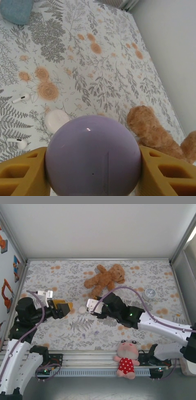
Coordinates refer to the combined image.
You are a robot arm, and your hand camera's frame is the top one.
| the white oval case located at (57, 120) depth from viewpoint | 306mm |
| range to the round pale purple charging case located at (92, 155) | 74mm |
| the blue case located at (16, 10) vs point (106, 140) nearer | point (106, 140) |
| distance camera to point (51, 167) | 75mm |
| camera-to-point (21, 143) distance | 262mm |
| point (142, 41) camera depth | 669mm |
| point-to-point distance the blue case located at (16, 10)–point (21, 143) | 280mm |
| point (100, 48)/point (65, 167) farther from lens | point (100, 48) |
